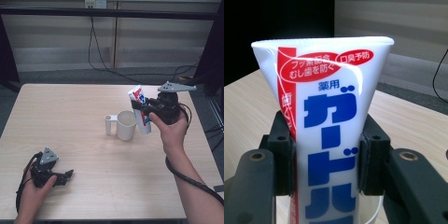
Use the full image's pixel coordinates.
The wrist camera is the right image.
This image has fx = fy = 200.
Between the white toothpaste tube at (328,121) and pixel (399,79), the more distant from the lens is pixel (399,79).
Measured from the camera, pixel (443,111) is 145.7 cm away.
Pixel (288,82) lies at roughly 7.4 cm from the camera.
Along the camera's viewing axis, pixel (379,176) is 8.3 cm out.
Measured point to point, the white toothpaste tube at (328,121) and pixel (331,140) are 0.8 cm apart.
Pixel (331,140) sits 8.2 cm from the camera.
